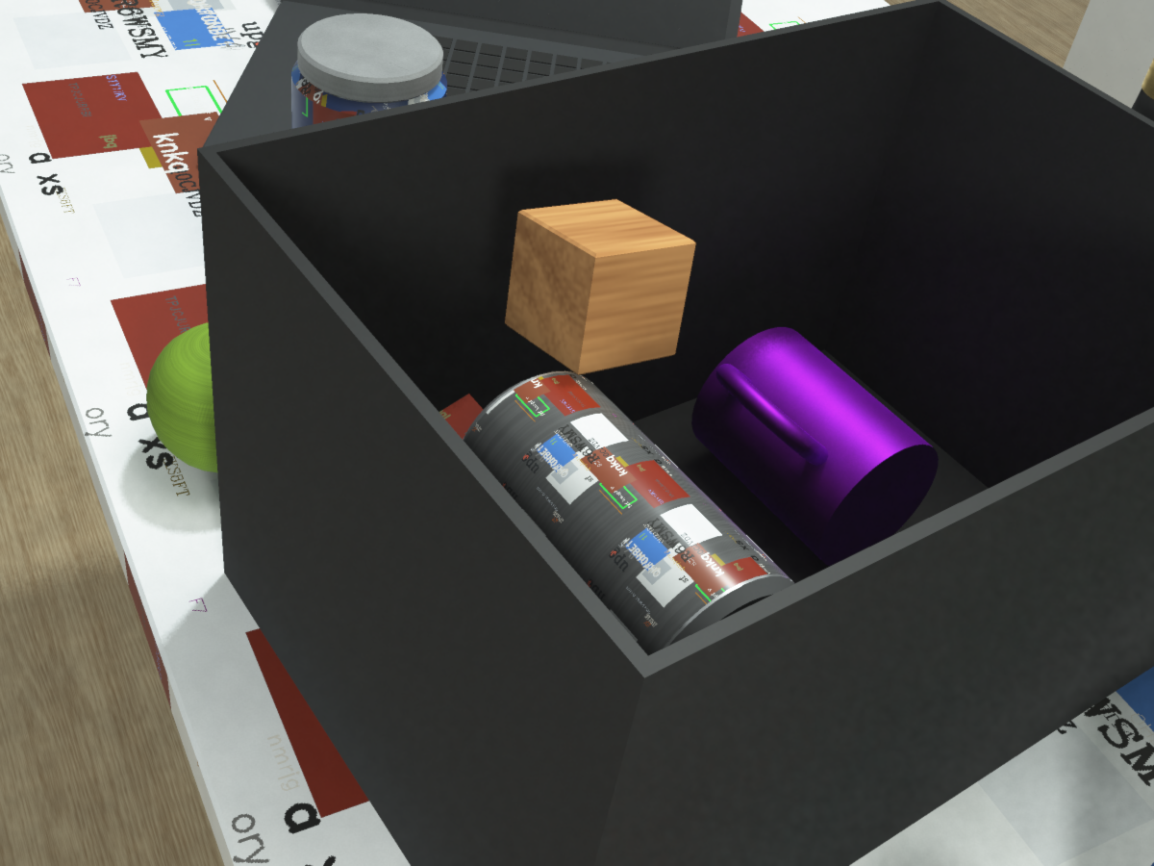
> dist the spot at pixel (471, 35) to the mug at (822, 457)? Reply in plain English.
The segment joining the spot at pixel (471, 35) and the mug at (822, 457) has a length of 21 inches.
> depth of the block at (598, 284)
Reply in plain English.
In this image, the depth of the block at (598, 284) is roughly 19 inches.
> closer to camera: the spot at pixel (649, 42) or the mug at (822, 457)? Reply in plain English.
For the spot at pixel (649, 42) versus the mug at (822, 457), closer to the camera is the mug at (822, 457).
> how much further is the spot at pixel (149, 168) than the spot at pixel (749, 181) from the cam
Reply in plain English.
The camera's distance to the spot at pixel (149, 168) is greater than its distance to the spot at pixel (749, 181) by 8 inches.
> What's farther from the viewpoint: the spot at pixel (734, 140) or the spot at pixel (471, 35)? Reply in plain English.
For the spot at pixel (734, 140) versus the spot at pixel (471, 35), the deeper object is the spot at pixel (471, 35).
